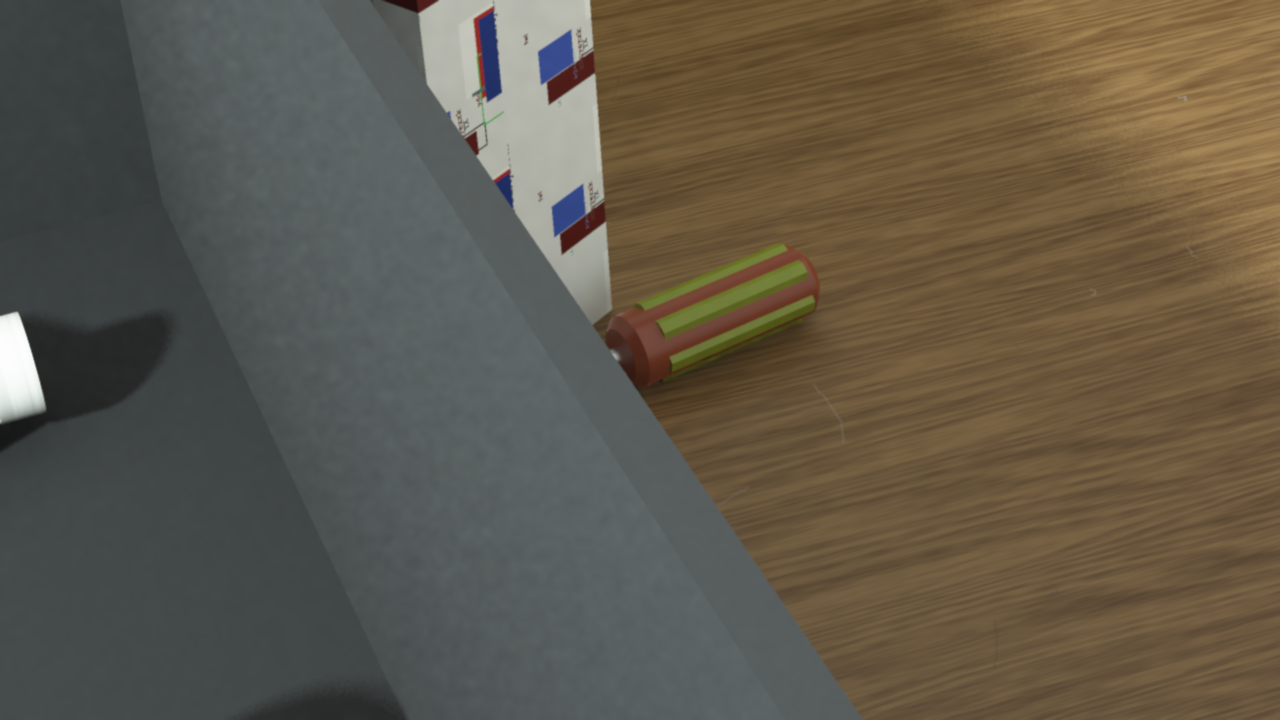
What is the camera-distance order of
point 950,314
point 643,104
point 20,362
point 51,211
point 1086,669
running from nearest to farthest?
point 1086,669
point 20,362
point 950,314
point 51,211
point 643,104

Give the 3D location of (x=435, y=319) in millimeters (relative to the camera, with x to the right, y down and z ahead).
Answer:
(-37, -7, 439)

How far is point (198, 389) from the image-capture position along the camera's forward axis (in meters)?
0.722

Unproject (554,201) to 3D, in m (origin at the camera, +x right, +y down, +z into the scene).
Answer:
(-0.025, -0.046, 0.702)

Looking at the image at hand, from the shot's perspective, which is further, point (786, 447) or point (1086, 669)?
point (786, 447)

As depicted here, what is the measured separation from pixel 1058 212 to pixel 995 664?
8.24 inches

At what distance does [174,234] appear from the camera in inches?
31.08

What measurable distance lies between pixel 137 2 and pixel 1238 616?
1.198 feet

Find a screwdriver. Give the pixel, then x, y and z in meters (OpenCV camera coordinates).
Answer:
(713,314), at (0.022, -0.013, 0.710)

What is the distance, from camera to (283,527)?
67.0cm

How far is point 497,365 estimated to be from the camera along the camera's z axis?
0.401 m

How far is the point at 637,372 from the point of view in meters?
0.705

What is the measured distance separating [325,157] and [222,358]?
24.7 centimetres

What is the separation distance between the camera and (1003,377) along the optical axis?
71.2cm

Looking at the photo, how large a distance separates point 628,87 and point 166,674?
0.314 m

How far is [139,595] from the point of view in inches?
25.62

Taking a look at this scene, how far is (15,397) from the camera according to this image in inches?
26.76
